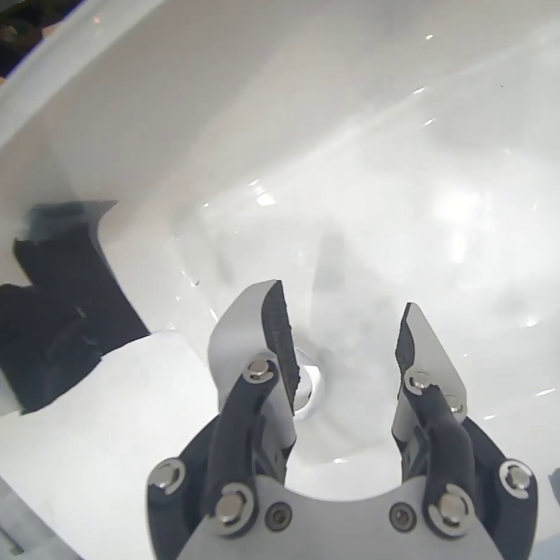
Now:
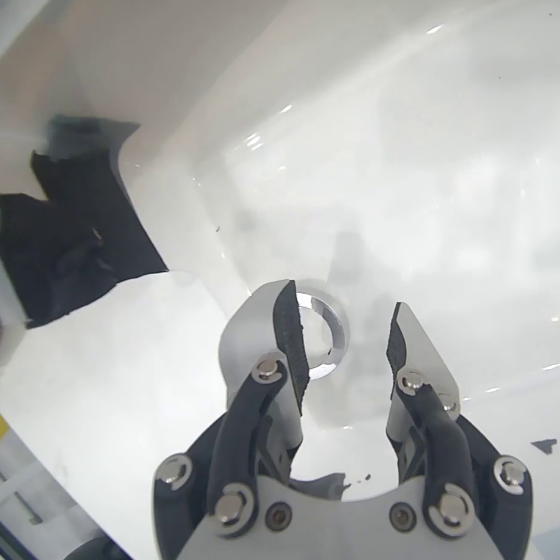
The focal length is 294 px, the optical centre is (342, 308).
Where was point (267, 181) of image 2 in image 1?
[244, 237]
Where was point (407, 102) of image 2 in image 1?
[373, 167]
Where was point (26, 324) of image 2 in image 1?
[20, 412]
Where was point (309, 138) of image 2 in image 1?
[283, 199]
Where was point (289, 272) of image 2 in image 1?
hidden
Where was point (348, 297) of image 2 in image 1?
[326, 343]
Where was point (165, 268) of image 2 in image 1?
[147, 332]
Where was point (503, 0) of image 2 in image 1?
[460, 71]
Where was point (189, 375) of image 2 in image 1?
[173, 418]
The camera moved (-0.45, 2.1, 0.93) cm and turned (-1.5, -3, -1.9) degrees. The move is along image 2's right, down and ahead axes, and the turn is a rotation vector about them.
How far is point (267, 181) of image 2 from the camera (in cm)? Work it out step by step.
Match in image 1: (244, 237)
Lens distortion: small
Corrected for the turn = (244, 237) rotated by (1.5, 3, 1.9) degrees = (263, 227)
Parallax in y = 227 - 181 = 46 px
Pixels from centre = 227 - 308 = -81 px
Depth = (focal length * move down - pixels from centre * move ahead) / parallax = (294 * 2.1 - (-81) * 0.93) / 46 = (617.4 - (-75.33)) / 46 = 692.73 / 46 = 15.1 cm
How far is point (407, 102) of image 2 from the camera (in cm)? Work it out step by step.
Match in image 1: (373, 167)
Lens distortion: too large to triangulate
Depth by eye ~ 12.7 cm
